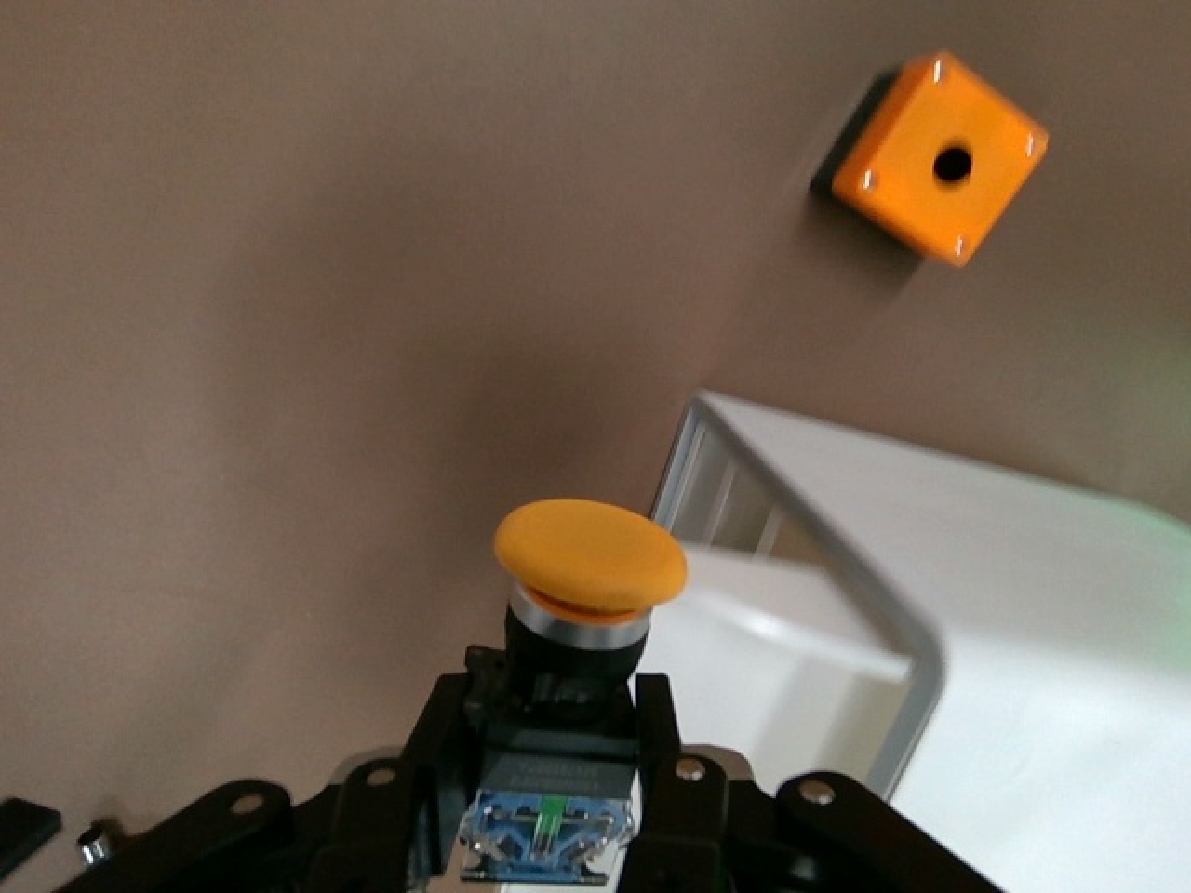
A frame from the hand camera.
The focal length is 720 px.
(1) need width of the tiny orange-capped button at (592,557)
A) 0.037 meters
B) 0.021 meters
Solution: A
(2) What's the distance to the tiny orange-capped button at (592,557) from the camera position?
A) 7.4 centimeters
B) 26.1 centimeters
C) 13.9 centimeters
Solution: C
